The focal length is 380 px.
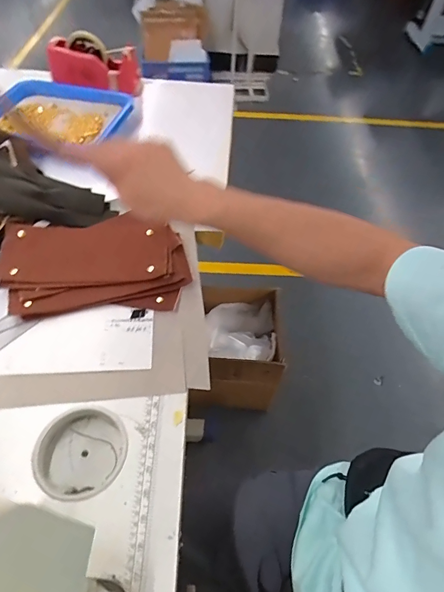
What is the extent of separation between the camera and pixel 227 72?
211.5cm

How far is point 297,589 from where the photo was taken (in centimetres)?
46.6

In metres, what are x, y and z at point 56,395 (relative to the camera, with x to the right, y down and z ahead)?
(-0.212, 0.128, 0.492)

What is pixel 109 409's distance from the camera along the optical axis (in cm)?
48.6

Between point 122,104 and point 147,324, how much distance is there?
0.532 m

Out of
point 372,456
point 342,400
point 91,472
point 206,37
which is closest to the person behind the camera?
point 91,472

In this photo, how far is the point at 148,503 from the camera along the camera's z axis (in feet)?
1.406

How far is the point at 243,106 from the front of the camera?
215.9cm

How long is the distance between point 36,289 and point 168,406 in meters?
0.258

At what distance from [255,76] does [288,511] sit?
227.6cm

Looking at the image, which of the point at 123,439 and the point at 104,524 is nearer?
the point at 104,524

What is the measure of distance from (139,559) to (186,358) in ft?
0.752

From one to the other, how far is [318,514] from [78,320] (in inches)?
16.57

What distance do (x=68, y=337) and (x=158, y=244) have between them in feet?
0.631

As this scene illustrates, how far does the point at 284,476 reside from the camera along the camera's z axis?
64.0 centimetres

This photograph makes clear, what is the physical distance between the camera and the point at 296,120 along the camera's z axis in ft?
6.994

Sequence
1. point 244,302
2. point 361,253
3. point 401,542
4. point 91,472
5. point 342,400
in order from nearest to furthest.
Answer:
point 401,542 < point 361,253 < point 91,472 < point 244,302 < point 342,400

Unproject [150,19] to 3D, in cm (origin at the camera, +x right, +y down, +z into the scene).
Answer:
(-36.5, -142.5, 198.2)

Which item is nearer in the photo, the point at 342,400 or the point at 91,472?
the point at 91,472

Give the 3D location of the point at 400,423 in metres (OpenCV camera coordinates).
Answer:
(0.597, 0.426, 1.273)

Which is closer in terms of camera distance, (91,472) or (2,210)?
(91,472)

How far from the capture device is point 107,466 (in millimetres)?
467

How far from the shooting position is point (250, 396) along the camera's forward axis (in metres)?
1.123
